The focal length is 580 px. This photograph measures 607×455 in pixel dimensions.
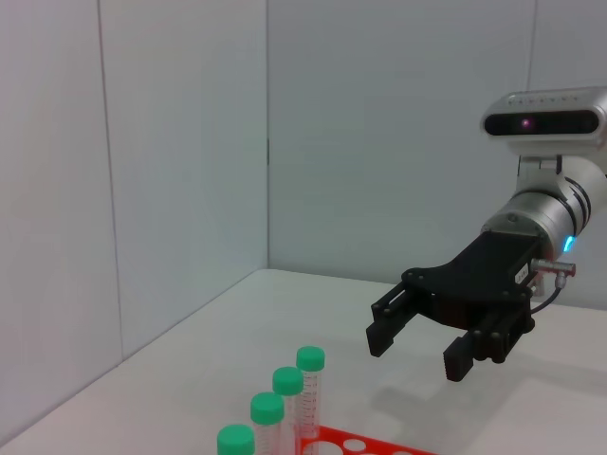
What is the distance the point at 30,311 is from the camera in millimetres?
523

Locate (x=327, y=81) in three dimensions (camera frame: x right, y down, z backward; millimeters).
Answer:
(48, -237, -921)

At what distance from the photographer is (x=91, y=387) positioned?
1.976 ft

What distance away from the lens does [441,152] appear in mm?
887

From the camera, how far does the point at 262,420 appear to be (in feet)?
1.144

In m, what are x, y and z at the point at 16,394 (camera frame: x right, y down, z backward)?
(-0.248, 0.146, -0.516)

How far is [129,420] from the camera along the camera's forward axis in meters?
0.543

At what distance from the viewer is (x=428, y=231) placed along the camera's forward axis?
92.2 cm

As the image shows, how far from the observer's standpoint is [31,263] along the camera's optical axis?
0.519 metres

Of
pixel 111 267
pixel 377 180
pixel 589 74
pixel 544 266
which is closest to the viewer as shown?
pixel 544 266

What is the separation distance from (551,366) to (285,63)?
0.592 meters

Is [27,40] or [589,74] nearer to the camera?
[27,40]

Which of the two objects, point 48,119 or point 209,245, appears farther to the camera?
point 209,245

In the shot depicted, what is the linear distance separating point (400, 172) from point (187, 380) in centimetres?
47.9

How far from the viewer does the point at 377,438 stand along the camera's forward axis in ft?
1.724

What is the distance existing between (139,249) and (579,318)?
1.988ft

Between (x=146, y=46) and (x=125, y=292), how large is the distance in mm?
275

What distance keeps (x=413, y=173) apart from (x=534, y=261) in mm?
477

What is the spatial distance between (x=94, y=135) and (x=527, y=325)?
1.421ft

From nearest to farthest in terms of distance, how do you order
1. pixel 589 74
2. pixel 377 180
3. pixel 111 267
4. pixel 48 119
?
pixel 48 119 < pixel 111 267 < pixel 589 74 < pixel 377 180

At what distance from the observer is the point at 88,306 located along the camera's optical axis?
59.6cm

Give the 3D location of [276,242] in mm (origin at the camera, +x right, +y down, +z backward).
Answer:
(-37, 22, -1017)

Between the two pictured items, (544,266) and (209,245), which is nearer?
(544,266)
